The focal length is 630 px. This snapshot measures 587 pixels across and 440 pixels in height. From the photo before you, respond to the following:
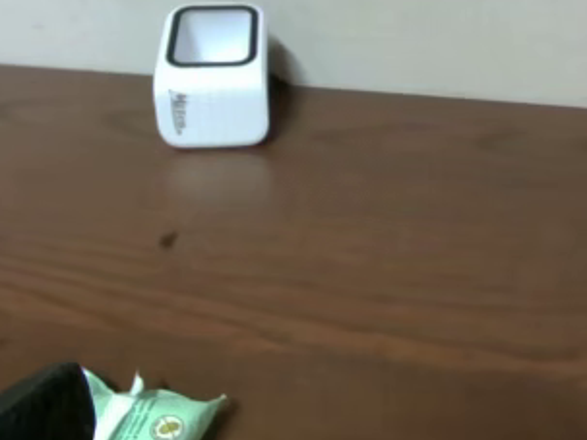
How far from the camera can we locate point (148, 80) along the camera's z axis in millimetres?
653

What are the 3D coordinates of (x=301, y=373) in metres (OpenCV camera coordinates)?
(0.005, 0.075, 0.319)

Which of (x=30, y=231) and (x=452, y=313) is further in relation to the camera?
(x=30, y=231)

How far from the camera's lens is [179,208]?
1.490 feet

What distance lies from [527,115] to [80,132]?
0.389m

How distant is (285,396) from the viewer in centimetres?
30.9

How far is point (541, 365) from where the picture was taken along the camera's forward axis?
306 millimetres

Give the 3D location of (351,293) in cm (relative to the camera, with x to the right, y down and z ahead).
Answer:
(3.5, 4.2, 36.5)

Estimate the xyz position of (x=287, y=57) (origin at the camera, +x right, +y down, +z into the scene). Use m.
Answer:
(-0.004, -0.158, 0.612)

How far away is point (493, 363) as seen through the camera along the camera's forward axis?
0.311 m

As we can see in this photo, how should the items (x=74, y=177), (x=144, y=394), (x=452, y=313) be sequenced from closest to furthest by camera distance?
(x=144, y=394)
(x=452, y=313)
(x=74, y=177)

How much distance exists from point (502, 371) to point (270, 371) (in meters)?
0.116

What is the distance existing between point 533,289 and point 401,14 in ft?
1.009

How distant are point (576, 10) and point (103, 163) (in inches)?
16.21

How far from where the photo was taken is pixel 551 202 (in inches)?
16.69

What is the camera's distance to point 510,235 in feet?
1.305

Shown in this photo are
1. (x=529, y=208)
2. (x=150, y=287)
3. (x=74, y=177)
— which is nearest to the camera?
(x=150, y=287)

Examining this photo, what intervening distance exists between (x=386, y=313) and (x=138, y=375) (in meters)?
0.130

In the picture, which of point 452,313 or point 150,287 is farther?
point 150,287

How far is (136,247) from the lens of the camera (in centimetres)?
41.9

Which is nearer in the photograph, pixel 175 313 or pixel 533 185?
pixel 175 313

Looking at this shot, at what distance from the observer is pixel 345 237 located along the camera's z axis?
1.346 ft

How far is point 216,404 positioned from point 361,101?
0.367 m
